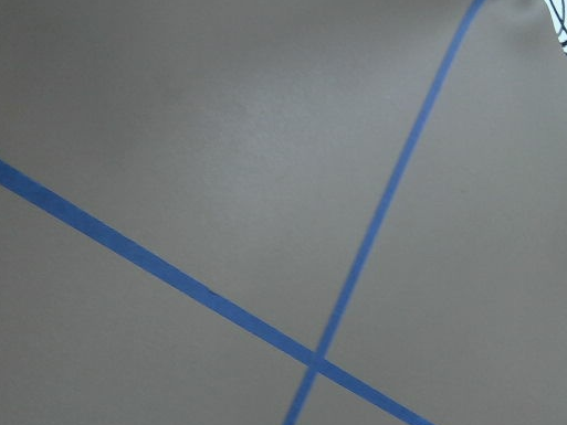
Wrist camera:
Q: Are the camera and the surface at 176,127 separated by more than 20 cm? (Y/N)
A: Y
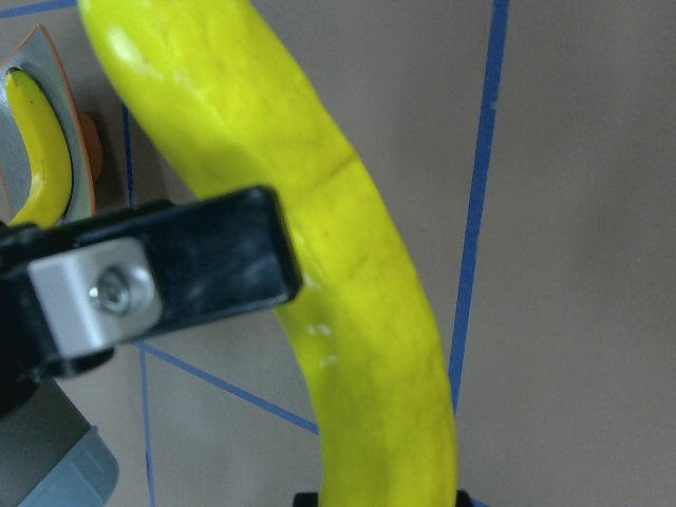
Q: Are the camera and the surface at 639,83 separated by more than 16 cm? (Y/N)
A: Y
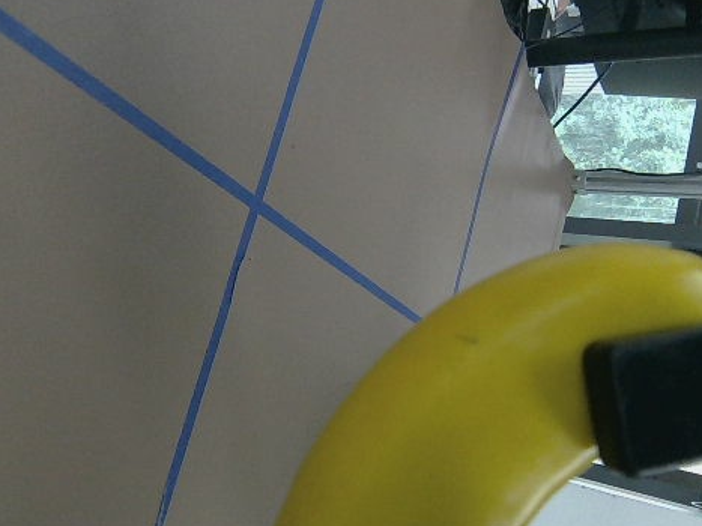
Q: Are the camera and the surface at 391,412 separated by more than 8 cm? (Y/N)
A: Y
